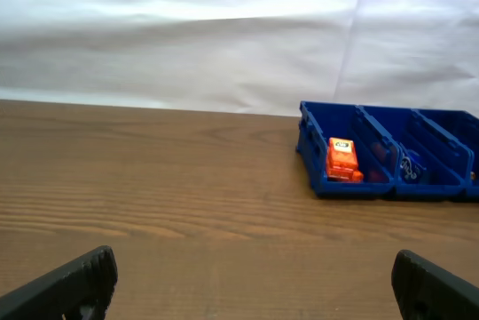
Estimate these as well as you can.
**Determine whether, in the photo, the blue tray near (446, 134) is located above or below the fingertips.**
above

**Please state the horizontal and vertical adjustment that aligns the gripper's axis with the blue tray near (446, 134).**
0.26 metres to the right, then 0.08 metres down

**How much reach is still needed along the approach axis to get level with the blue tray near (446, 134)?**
0.33 metres

